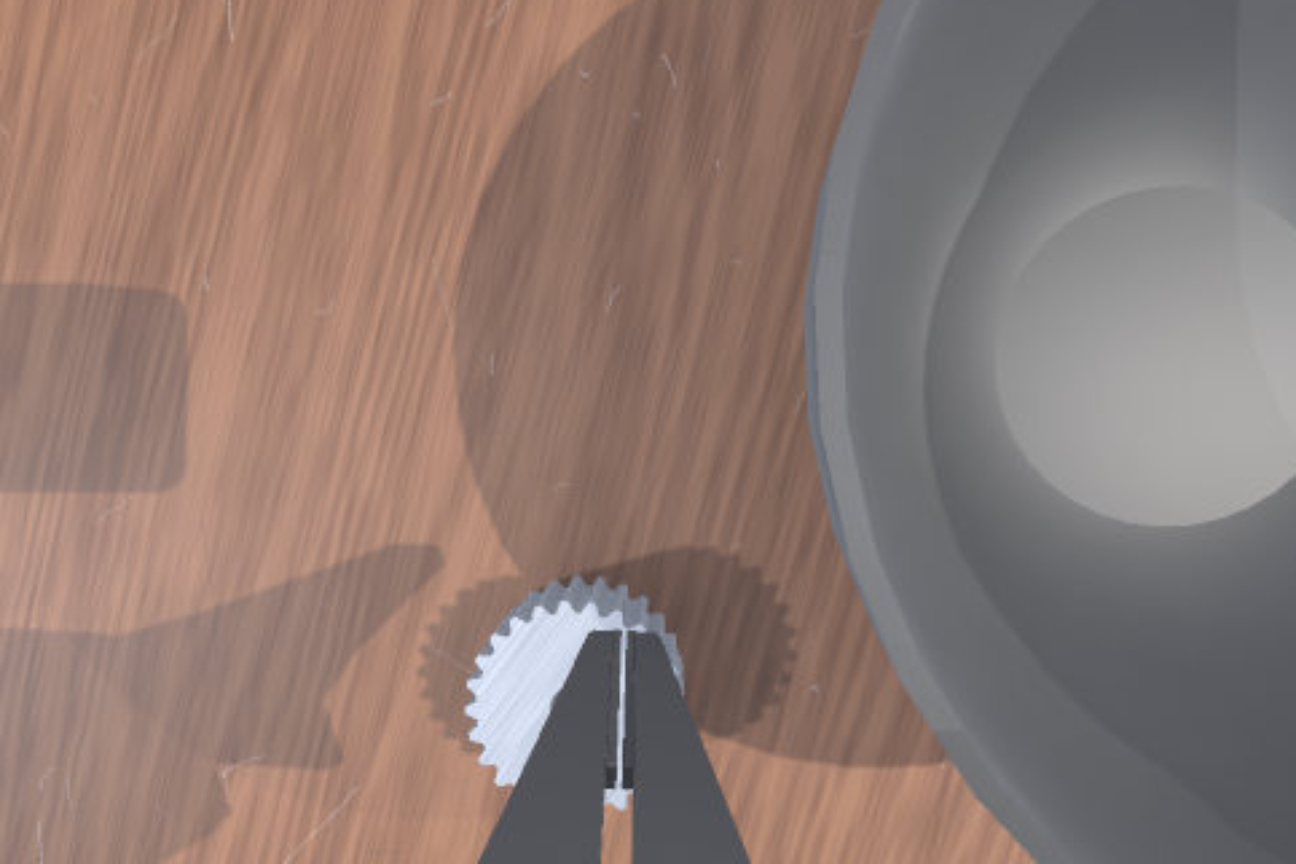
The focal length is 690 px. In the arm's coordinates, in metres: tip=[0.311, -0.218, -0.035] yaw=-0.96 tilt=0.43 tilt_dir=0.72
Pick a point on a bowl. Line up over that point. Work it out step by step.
Bowl: pixel (1136, 334)
Spot straight below the gripper: (639, 553)
Offset right in the image ≈ 0.101 m
Offset up in the image ≈ 0.052 m
Image right, in the arm's axes = (cos(yaw), sin(yaw)) = (cos(-0.96), sin(-0.96)) = (0.574, -0.819)
Image up, in the arm's axes = (-sin(yaw), cos(yaw)) = (0.819, 0.574)
Move = offset right × image right + offset up × image up = 0.101 × (0.574, -0.819) + 0.052 × (0.819, 0.574) = (0.101, -0.053) m
Target = tip + move = (0.311, -0.218) + (0.101, -0.053) = (0.412, -0.271) m
Distance to move = √(0.101² + (-0.053)²) = 0.114 m
Already lined up (within 0.02 m)? 0.114 ≥ 0.02, so no
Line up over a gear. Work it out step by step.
Gear: pixel (543, 664)
Spot straight below the gripper: (639, 553)
Offset right in the image ≈ -0.018 m
Offset up in the image ≈ -0.018 m
Image right, in the arm's axes = (cos(yaw), sin(yaw)) = (cos(-0.96), sin(-0.96)) = (0.574, -0.819)
Image up, in the arm's axes = (-sin(yaw), cos(yaw)) = (0.819, 0.574)
Move = offset right × image right + offset up × image up = -0.018 × (0.574, -0.819) + (-0.018) × (0.819, 0.574) = (-0.025, 0.004) m
Target = tip + move = (0.311, -0.218) + (-0.025, 0.004) = (0.286, -0.214) m
Distance to move = √((-0.025)² + 0.004²) = 0.025 m
Already lined up (within 0.02 m)? 0.025 ≥ 0.02, so no
